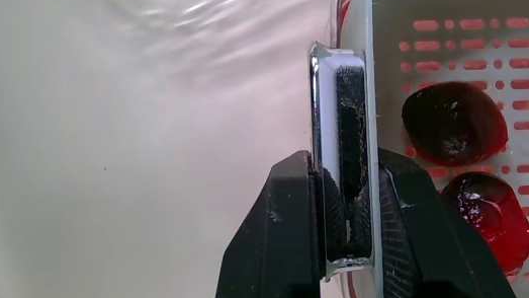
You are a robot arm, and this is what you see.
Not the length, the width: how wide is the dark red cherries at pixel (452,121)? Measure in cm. 3.2 cm
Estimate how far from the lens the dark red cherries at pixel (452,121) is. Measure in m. 0.133 m
